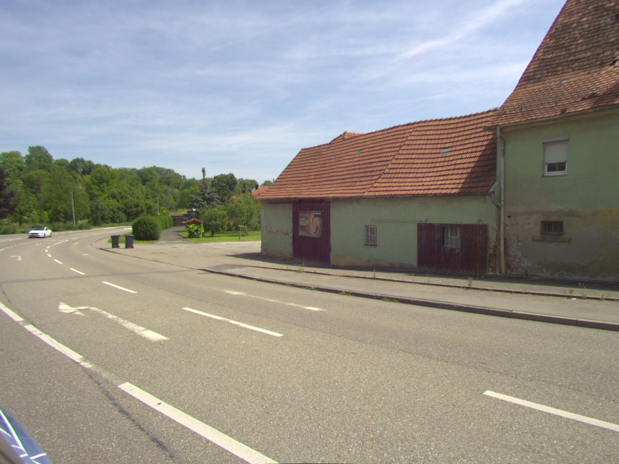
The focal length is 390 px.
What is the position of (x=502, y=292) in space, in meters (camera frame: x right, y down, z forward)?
(4.24, 1.30, 8.44)

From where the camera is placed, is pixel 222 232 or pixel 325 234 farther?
pixel 222 232

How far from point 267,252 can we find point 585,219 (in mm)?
19374

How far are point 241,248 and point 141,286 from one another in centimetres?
2630

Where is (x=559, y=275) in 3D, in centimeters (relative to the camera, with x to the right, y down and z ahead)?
(789, 132, 1212)

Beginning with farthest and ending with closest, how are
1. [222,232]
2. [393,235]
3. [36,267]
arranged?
1. [222,232]
2. [36,267]
3. [393,235]

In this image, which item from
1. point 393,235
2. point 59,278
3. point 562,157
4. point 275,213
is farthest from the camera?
point 275,213

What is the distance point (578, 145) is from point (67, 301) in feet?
48.8

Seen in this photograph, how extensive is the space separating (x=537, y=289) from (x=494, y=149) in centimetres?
783

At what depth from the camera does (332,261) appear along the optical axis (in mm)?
20847

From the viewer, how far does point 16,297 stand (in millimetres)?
10045

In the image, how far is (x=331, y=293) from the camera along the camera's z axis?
10083 millimetres

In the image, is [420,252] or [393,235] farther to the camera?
[393,235]

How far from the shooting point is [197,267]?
59.6ft

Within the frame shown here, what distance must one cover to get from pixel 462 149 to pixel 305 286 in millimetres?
10091

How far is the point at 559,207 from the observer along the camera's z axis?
12.1 m

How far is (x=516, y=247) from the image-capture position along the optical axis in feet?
43.3

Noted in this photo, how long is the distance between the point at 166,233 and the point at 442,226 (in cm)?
6280

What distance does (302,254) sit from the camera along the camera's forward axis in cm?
2328

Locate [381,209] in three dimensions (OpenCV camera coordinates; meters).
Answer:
(3.31, -1.01, 17.64)

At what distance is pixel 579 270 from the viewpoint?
11.7 metres

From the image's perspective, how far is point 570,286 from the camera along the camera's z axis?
1074 cm

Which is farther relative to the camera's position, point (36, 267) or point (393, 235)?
point (36, 267)
